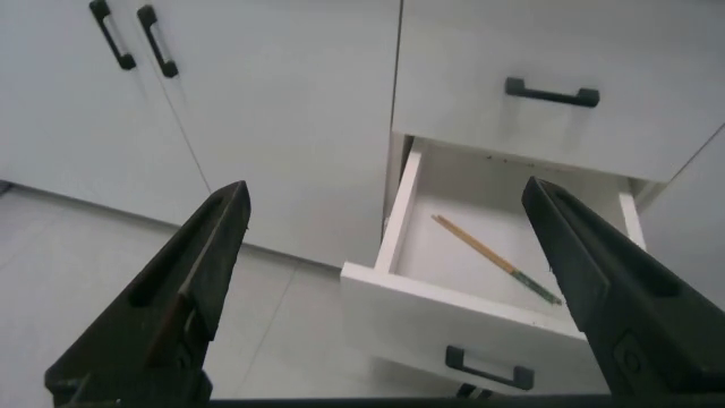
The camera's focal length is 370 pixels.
The drawer at 399,223 closer than the surface at 26,66?
(A) Yes (B) No
-> A
The surface at 535,319 closer than the surface at 406,231?
(A) Yes (B) No
-> A
The surface at 111,359 closer than the surface at 50,227?
(A) Yes (B) No
-> A
